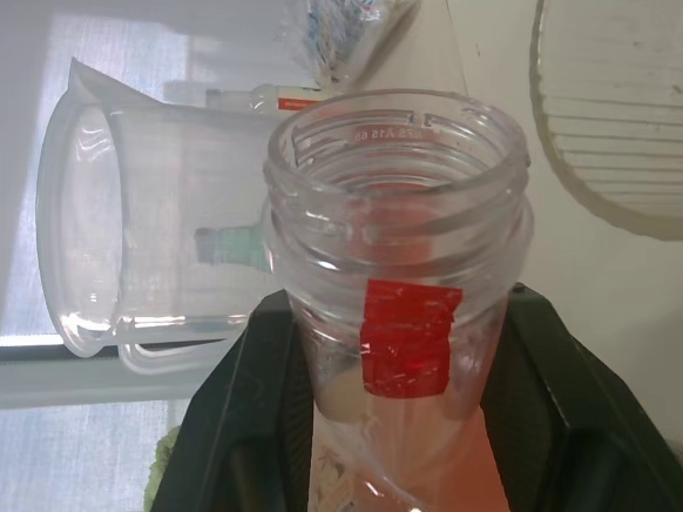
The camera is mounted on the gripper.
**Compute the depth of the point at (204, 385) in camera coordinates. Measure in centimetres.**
6.5 centimetres

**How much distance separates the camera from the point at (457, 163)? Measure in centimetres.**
8.3 centimetres

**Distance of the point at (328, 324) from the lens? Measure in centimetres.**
6.8 centimetres

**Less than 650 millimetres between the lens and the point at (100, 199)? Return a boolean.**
True

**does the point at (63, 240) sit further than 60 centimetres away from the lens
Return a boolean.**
False

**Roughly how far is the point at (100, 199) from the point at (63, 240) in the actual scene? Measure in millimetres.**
31 millimetres

